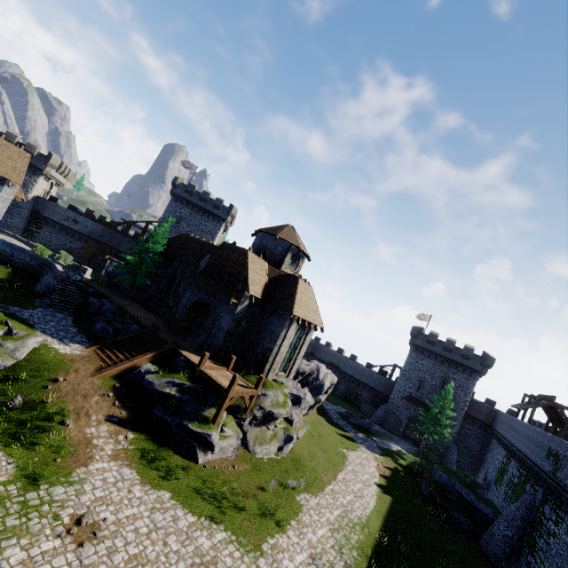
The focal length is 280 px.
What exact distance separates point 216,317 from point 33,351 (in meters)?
11.2

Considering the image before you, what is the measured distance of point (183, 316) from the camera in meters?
24.4

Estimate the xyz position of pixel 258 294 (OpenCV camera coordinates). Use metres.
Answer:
(-2.09, 0.84, 23.50)

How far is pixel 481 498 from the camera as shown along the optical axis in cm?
2508

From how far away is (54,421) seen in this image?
13.6 meters

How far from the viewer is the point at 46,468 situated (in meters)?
11.5

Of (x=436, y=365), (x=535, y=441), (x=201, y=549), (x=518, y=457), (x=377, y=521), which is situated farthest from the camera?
(x=436, y=365)

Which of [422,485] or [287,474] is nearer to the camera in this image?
[287,474]

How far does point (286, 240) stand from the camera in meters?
26.7

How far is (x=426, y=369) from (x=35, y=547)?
48.2 m

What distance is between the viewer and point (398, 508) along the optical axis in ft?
72.1

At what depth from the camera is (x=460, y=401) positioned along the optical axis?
4244cm

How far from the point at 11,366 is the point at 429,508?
1276 inches

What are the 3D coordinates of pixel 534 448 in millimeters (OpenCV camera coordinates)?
(20760, 13632, 23516)

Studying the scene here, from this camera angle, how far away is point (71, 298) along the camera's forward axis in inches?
972

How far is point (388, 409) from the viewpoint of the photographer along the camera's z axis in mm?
46438

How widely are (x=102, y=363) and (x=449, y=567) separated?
25275 millimetres

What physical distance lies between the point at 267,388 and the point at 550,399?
3139 cm

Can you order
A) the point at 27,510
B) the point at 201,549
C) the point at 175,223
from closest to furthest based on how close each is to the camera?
1. the point at 27,510
2. the point at 201,549
3. the point at 175,223

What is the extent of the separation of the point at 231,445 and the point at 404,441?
116 ft

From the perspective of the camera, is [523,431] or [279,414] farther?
[523,431]

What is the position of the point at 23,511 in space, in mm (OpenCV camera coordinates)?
(-8821, 7709, 9617)

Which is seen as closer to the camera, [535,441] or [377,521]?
[377,521]
